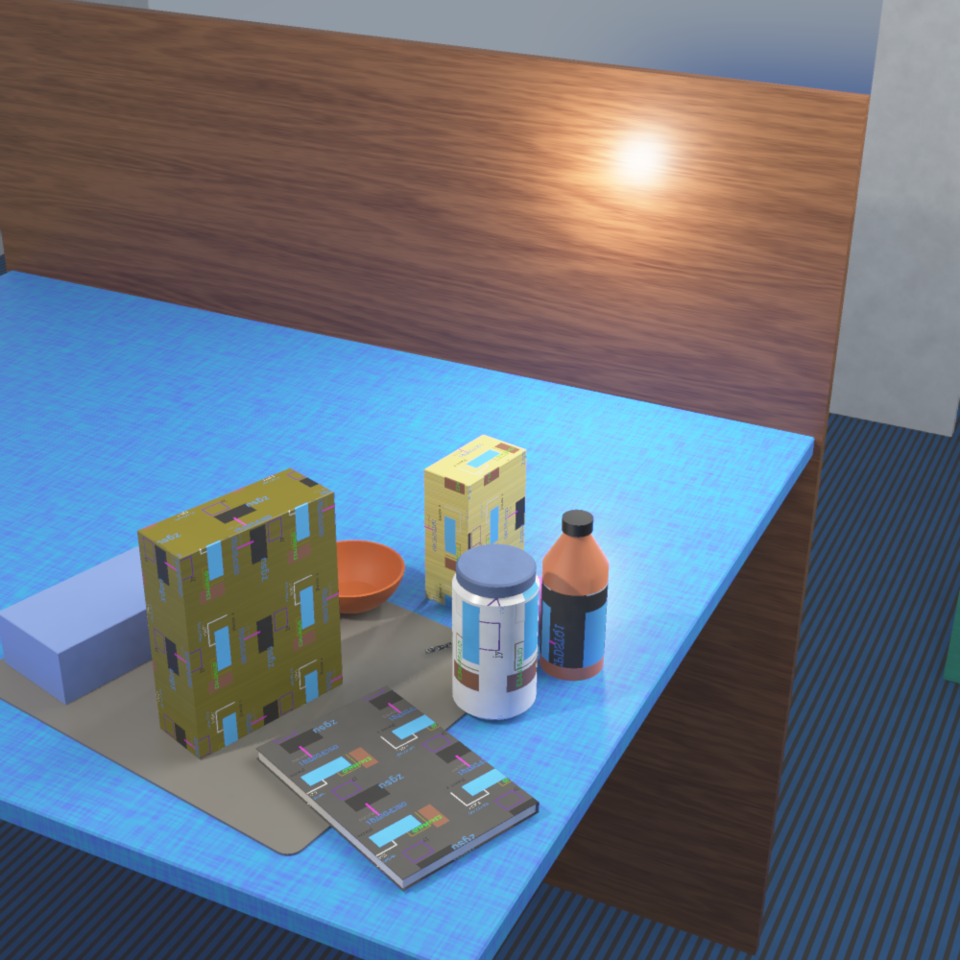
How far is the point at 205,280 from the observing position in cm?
227.1

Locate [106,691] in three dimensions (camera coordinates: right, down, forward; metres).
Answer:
(-0.358, 0.203, 1.449)

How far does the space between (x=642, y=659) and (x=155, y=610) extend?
487 mm

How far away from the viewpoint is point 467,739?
4.574 feet

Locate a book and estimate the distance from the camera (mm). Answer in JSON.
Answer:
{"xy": [396, 785], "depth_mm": 1313}

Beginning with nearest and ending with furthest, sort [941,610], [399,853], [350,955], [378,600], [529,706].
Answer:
[399,853] → [529,706] → [378,600] → [350,955] → [941,610]

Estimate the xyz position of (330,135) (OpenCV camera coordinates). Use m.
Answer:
(-0.204, -0.470, 2.064)

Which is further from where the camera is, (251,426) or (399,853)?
(251,426)

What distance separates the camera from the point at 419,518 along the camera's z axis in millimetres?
1749

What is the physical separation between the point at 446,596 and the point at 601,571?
0.216 m

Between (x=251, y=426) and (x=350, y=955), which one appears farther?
(x=350, y=955)

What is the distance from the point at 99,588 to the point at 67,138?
1.018 metres

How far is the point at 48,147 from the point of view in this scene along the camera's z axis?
229.4 cm

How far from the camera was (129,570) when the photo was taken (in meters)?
1.528

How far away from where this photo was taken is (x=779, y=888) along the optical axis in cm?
250.1

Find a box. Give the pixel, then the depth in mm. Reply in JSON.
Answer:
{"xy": [242, 609], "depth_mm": 1330}

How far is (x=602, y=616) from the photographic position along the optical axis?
1.456 metres

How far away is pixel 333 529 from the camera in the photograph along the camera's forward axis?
54.21 inches

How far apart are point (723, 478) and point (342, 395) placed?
533 millimetres
